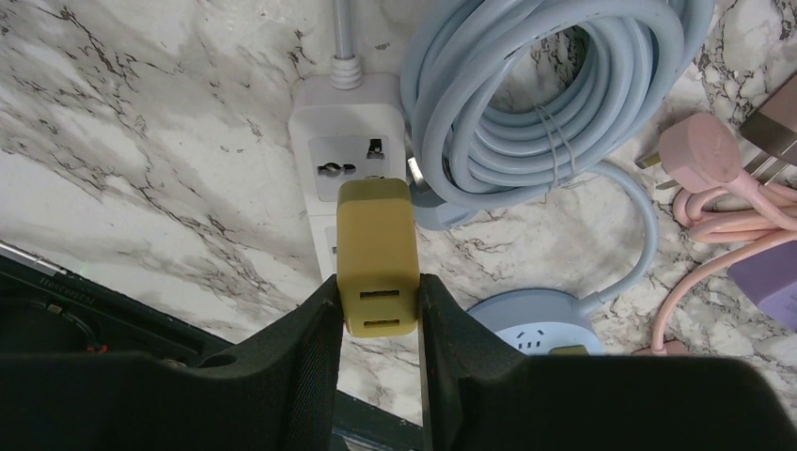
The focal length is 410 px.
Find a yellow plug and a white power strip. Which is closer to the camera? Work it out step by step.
Yellow plug: pixel (377, 246), depth ~ 12.9 cm
White power strip: pixel (347, 121), depth ~ 16.7 cm
Depths: 12.9 < 16.7
Answer: yellow plug
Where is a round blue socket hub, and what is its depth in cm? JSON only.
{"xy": [532, 318], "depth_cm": 27.0}
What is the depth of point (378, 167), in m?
0.182
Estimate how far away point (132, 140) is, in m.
0.201
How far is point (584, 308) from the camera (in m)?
0.281
